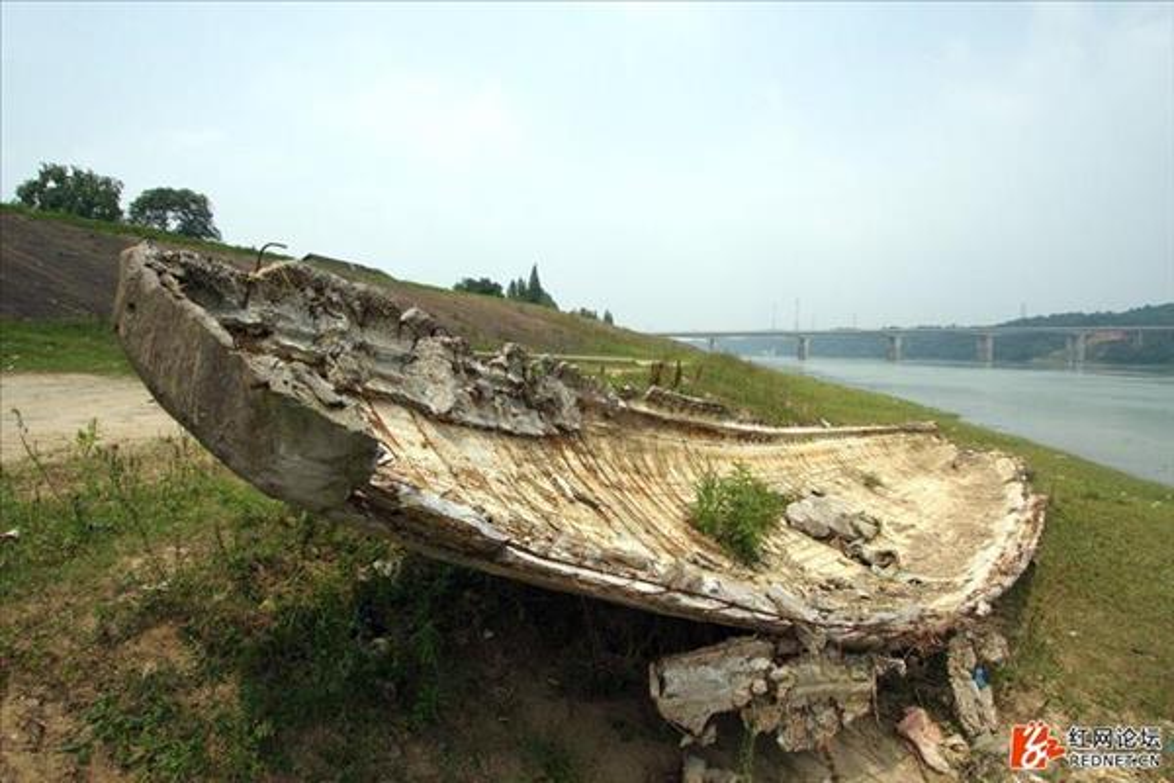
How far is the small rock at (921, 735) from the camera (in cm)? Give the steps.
Opposite edges: (903, 711), (952, 770)
True size ≈ 38.6 cm
Size in the image = √((952 − 903)² + (770 − 711)²) = 77 px
Focal length ≈ 730 px
Distance = focal length × true size / size in the image = 730 × 38.6 / 77 = 365.9 cm
